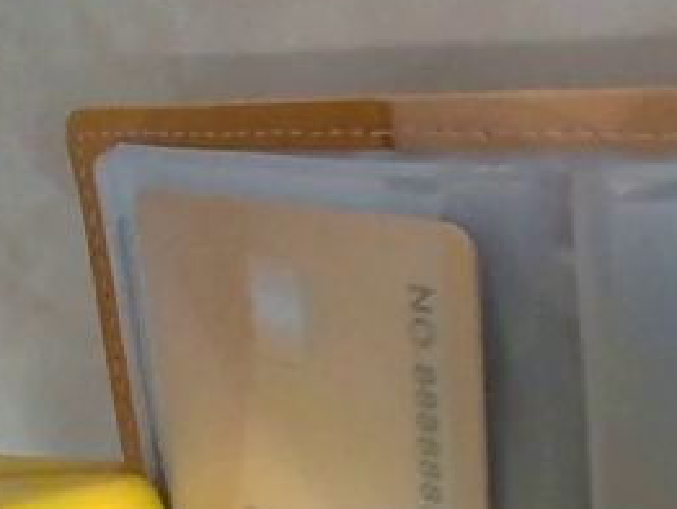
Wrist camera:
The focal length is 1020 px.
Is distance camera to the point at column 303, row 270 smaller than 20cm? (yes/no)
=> Yes.
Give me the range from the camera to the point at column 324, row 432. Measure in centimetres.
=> 10.5cm.
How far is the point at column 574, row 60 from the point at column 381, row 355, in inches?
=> 1.3in.
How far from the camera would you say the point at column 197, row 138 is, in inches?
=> 5.2in.
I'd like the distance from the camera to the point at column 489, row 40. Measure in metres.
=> 0.096m.
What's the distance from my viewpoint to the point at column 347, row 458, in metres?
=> 0.102m.
